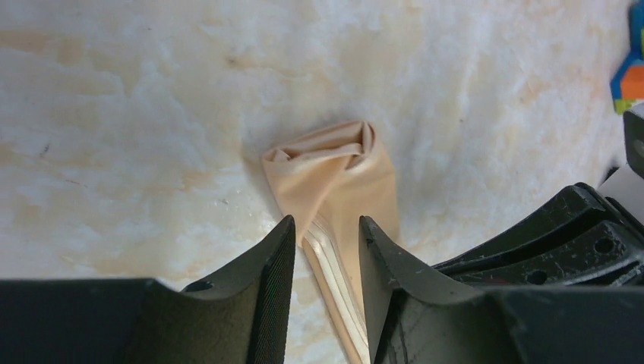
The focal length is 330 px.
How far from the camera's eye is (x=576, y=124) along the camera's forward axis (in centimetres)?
43.0

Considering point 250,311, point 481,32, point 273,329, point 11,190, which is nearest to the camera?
point 250,311

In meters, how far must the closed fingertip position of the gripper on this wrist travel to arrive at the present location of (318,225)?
0.08

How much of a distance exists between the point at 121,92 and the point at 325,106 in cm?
11.9

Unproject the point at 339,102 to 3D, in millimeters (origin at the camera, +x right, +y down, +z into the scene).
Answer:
(8, -55, 229)

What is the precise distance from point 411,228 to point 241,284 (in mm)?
246

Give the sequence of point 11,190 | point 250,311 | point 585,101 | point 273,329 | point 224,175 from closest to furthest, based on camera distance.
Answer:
point 250,311
point 273,329
point 11,190
point 224,175
point 585,101

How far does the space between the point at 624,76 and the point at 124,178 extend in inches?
23.77

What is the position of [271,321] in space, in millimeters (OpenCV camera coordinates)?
(-14, 36, 84)

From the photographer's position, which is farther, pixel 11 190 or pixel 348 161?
pixel 348 161

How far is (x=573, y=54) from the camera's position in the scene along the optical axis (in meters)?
0.39

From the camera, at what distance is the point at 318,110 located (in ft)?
0.73

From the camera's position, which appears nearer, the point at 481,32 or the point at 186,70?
the point at 186,70

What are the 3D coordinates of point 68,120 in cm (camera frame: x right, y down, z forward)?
(-12.3, -2.9, 15.4)

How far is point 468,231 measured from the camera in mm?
352

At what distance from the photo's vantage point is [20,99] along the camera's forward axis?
143 mm

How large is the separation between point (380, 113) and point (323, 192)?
83 mm

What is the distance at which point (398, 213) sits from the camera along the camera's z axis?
26.5 cm

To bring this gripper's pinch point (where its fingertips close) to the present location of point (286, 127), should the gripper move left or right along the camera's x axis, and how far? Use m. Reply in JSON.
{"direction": "left", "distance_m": 0.026}

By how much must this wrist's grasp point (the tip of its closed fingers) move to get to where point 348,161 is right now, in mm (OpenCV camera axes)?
(14, -33, 67)

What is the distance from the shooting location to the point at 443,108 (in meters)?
0.29

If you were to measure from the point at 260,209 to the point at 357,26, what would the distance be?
0.14 meters

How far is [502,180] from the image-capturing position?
365 millimetres

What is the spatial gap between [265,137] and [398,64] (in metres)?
0.12

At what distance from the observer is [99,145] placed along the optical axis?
0.16m

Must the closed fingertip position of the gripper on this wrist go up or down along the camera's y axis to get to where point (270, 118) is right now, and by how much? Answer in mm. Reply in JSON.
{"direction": "up", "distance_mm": 59}
